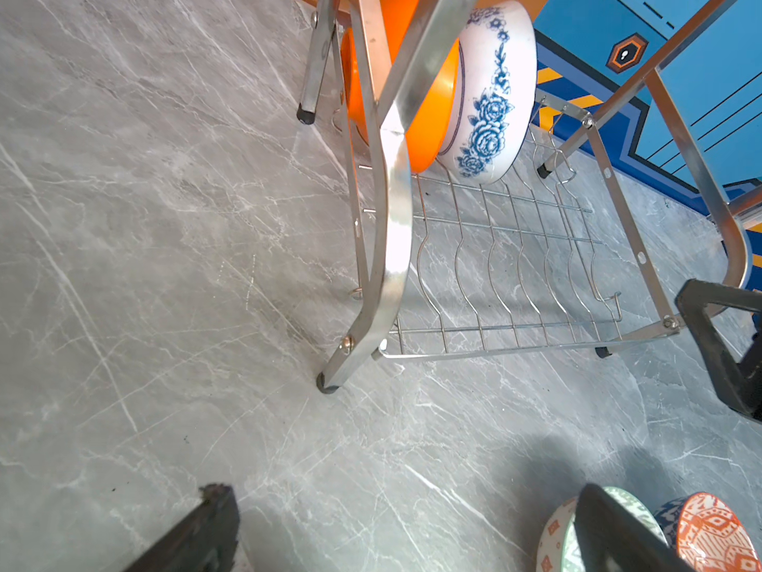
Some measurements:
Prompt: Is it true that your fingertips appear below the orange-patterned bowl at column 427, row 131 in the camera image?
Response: Yes.

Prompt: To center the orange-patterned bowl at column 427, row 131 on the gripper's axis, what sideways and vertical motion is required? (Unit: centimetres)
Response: 1.4 centimetres to the right, 8.1 centimetres up.

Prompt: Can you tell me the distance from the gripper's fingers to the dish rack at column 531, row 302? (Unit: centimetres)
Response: 30.8 centimetres.

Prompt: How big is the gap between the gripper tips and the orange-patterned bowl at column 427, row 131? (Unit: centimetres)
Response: 20.2 centimetres.

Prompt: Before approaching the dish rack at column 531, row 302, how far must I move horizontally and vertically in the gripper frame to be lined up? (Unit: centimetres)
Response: 13.2 centimetres to the right, 7.5 centimetres down.

